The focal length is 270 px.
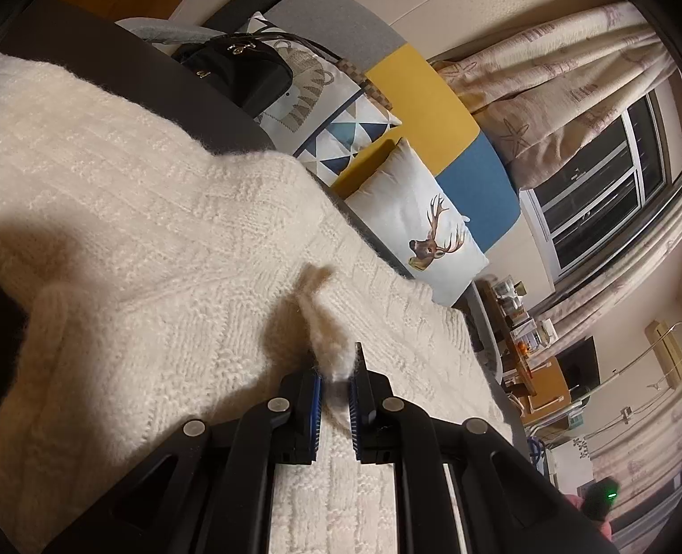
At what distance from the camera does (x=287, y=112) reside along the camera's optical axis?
1.778 ft

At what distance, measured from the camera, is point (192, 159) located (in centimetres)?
11.9

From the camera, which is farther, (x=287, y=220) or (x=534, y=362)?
(x=534, y=362)

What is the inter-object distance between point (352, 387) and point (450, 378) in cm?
18.3

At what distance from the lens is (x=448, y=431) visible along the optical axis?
2.77 inches

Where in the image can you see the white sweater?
(158, 216)

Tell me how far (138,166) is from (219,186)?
0.145 feet

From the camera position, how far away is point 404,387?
6.38 inches

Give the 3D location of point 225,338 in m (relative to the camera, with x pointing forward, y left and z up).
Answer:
(0.096, 0.044, -0.023)

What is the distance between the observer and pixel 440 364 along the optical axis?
228 millimetres

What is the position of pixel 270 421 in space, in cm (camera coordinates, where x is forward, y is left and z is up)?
(6.8, 2.0, -4.1)

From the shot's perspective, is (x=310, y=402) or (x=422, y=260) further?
(x=422, y=260)

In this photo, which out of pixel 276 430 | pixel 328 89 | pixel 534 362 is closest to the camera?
pixel 276 430

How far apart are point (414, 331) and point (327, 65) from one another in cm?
64.3

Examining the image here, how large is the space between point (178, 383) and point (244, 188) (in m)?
0.10

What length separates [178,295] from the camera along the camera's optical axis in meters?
0.09

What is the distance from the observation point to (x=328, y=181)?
2.163ft

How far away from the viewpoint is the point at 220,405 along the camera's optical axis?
0.08 metres
